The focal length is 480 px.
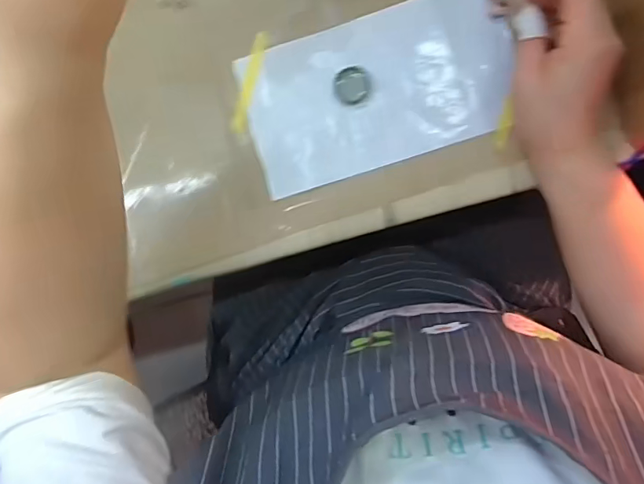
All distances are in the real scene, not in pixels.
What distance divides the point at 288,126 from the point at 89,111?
0.216 metres

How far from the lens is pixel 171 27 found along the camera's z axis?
395 millimetres

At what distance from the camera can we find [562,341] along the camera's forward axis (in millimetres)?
322

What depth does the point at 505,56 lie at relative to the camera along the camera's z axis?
381 mm

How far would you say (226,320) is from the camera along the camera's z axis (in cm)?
54.6

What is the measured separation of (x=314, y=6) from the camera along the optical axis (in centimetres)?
39.5

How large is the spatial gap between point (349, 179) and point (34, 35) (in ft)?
0.874

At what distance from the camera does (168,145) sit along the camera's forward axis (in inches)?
16.01

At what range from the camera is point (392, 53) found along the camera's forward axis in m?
0.389

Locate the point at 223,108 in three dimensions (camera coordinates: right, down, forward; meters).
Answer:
(-0.083, -0.113, 0.403)

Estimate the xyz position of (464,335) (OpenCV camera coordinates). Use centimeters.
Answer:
(9.4, 6.2, 31.7)

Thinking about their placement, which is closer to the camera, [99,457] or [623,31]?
[99,457]

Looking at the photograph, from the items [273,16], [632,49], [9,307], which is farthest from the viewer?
[273,16]

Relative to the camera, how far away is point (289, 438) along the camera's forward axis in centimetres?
29.0

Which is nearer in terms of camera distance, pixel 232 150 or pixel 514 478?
pixel 514 478

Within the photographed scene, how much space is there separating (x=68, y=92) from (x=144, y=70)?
0.755 ft

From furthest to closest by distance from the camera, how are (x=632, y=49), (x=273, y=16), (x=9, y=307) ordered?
1. (x=273, y=16)
2. (x=632, y=49)
3. (x=9, y=307)

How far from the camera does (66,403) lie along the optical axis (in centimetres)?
26.7

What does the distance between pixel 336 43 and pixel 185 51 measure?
0.125 m

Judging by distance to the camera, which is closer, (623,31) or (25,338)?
(25,338)

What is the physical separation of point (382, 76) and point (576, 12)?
0.141m

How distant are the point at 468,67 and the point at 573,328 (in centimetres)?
28.2

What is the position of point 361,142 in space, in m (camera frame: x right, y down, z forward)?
(0.033, -0.082, 0.397)
